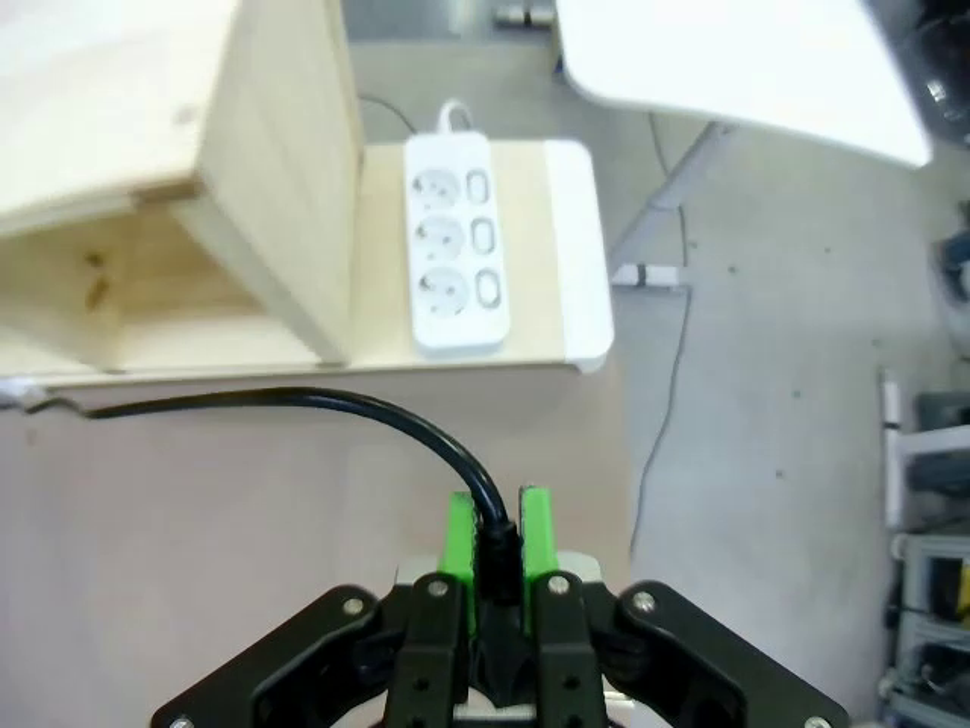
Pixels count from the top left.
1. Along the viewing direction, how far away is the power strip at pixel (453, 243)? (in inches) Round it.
16
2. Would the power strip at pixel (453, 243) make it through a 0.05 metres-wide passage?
no
